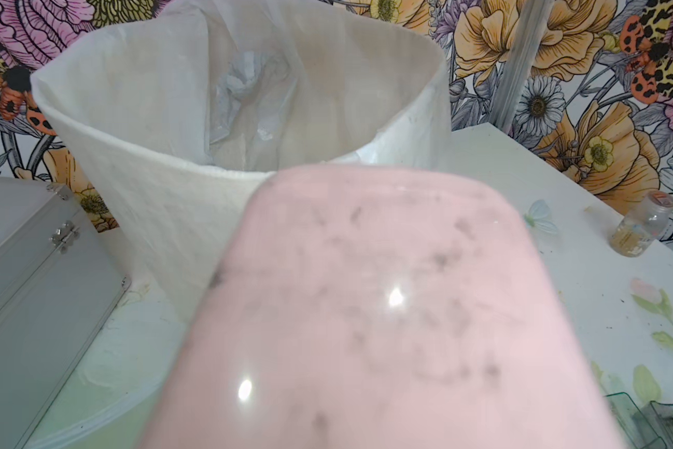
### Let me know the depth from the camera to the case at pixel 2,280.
About 32.1 cm from the camera.

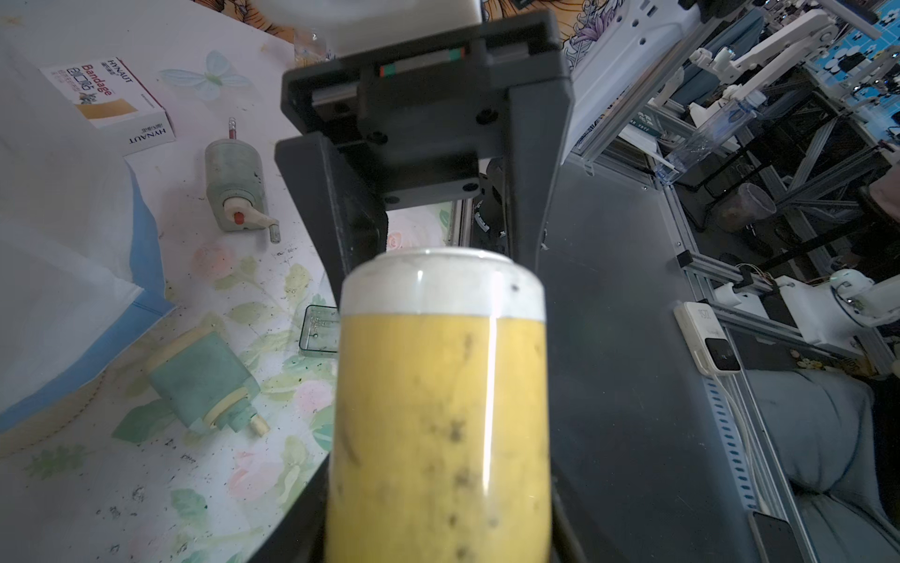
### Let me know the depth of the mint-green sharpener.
About 25.6 cm from the camera.

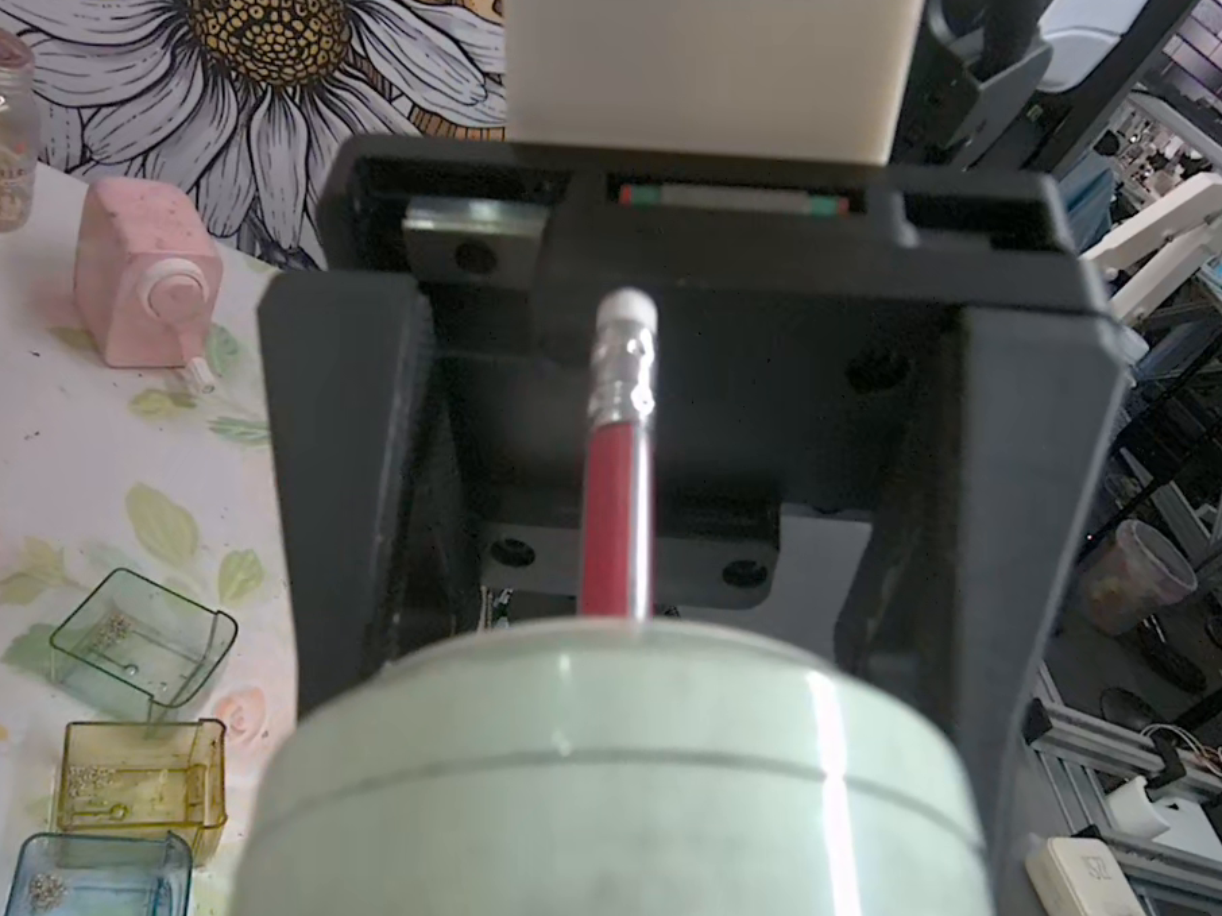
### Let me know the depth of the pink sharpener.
About 47.9 cm from the camera.

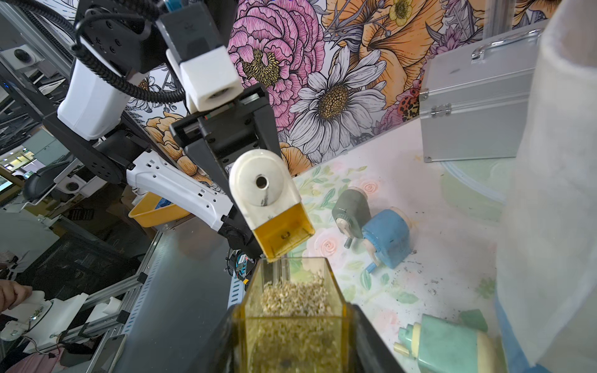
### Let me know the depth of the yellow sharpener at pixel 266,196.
About 16.0 cm from the camera.

